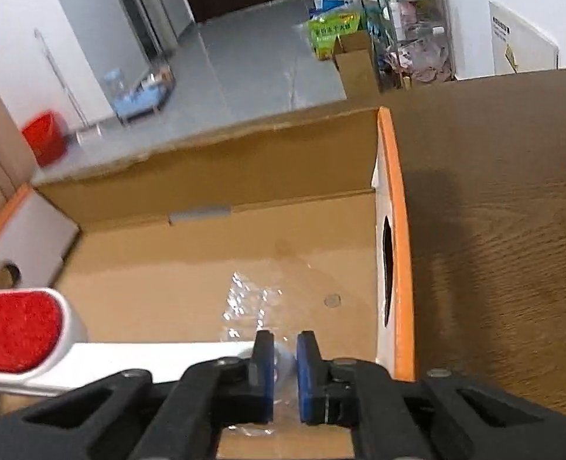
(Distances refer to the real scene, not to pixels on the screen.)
| point [137, 23] ↔ point [132, 340] distance | 3.551 meters |
| distance camera to point [336, 27] | 2.313 meters |
| true distance point [336, 27] to point [91, 78] | 1.540 meters |
| estimated depth of point [91, 78] | 2.454 meters |
| far object point [406, 306] vs point [137, 23] | Point [137, 23] |
| point [60, 456] depth value | 0.053 meters |
